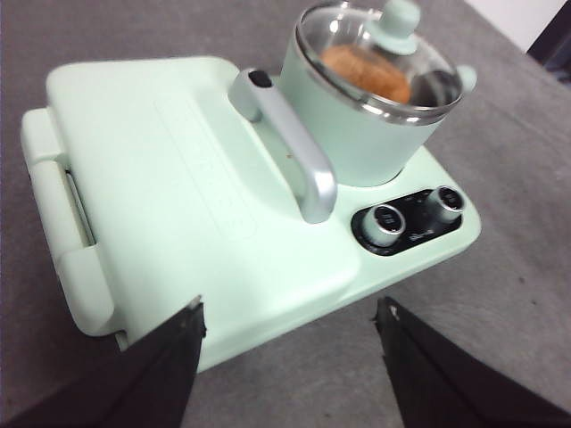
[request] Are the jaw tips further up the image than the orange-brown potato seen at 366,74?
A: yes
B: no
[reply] B: no
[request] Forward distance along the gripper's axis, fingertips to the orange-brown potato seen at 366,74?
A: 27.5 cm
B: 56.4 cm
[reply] A: 27.5 cm
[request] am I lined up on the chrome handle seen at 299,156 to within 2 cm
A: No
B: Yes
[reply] B: Yes
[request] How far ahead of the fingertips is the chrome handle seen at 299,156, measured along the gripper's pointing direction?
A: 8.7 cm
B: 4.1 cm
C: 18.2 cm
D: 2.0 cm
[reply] C: 18.2 cm
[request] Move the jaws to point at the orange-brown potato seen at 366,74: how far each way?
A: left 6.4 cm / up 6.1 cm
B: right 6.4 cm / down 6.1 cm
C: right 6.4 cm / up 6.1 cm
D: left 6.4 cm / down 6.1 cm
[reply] C: right 6.4 cm / up 6.1 cm
